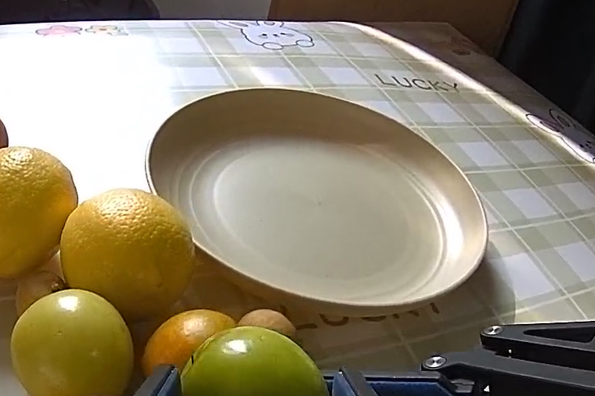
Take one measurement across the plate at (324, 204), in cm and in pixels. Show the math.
Actual size ≈ 18.8 cm
Edges: (148, 153), (485, 247)
Size in pixels = √((485 − 148)² + (247 − 153)²) = 350 px
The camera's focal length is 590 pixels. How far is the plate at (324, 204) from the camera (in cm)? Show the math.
Distance = focal length × actual size / size in pixels = 590 × 18.8 / 350 = 31.7 cm
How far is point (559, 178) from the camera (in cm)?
43.0
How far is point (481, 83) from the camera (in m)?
0.545
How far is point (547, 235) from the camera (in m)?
0.364
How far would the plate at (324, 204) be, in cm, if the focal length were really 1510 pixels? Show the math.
Distance = focal length × actual size / size in pixels = 1510 × 18.8 / 350 = 81.1 cm
